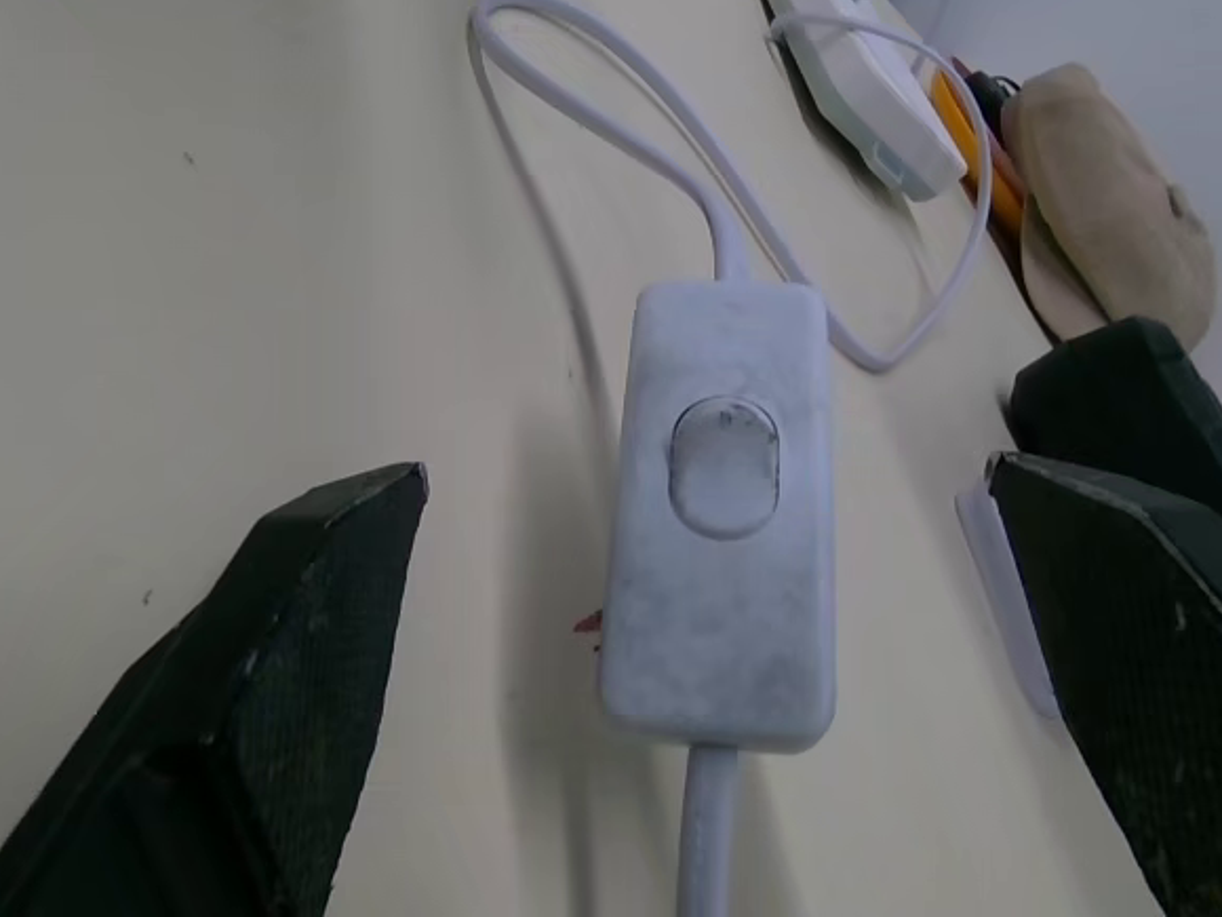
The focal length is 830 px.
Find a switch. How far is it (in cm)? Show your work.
Position in the image: (721, 517)
Edge pixels: (671, 467), (778, 467)
Apparent size = 778 − 671 = 107 px
Actual size ≈ 1.3 cm
Distance from the camera = focal length × actual size / apparent size = 830 × 1.3 / 107 = 10.1 cm
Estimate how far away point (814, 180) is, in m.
0.311
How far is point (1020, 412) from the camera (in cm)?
33.2
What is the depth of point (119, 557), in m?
0.087
